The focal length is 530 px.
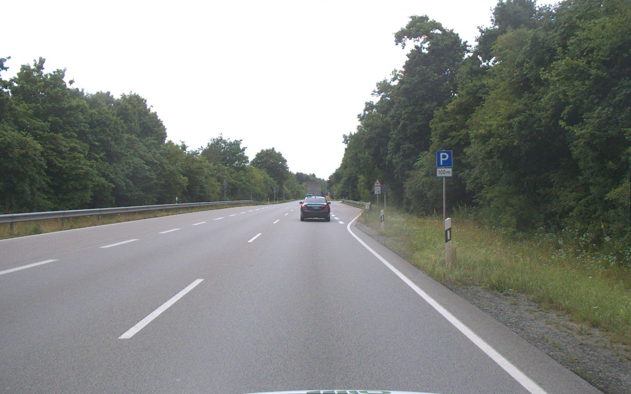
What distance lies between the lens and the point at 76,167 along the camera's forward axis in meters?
30.9

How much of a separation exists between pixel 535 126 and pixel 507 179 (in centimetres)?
288

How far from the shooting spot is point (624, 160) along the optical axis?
47.8 ft

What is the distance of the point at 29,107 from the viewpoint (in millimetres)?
29195

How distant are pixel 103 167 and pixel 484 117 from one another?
2382 centimetres

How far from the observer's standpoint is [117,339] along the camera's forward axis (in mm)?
5616

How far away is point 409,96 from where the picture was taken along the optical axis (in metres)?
45.9

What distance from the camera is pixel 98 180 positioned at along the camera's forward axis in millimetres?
32782

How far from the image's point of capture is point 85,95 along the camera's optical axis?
1488 inches

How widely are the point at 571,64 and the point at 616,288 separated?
28.9 ft

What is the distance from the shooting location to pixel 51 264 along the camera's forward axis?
11.5 meters

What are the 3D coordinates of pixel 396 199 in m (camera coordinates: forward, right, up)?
(56.73, 8.13, -0.59)

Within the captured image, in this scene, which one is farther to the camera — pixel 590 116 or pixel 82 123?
pixel 82 123

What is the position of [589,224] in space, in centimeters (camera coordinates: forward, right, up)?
(1583, 801, -87)

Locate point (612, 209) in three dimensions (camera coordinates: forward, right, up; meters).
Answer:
(14.13, 7.77, -0.40)

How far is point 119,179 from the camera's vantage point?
117 feet

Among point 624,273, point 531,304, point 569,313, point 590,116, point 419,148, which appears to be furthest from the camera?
point 419,148

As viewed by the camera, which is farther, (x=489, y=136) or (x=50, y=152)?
(x=50, y=152)

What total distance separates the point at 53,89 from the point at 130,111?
1118 centimetres

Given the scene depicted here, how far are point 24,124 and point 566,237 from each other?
27.7 meters

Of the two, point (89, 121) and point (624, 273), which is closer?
point (624, 273)

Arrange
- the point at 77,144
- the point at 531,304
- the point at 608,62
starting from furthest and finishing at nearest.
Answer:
the point at 77,144, the point at 608,62, the point at 531,304

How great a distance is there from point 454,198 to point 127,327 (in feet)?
105
